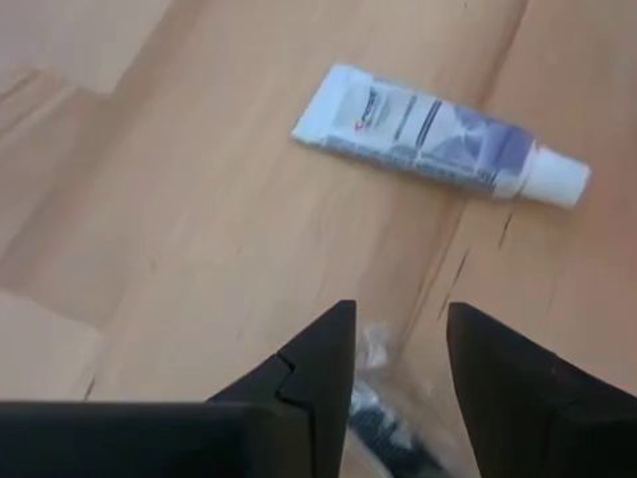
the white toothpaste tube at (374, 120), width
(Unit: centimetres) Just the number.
2.7

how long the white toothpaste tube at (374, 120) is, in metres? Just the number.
0.100

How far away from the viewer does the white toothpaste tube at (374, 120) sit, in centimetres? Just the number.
15.6

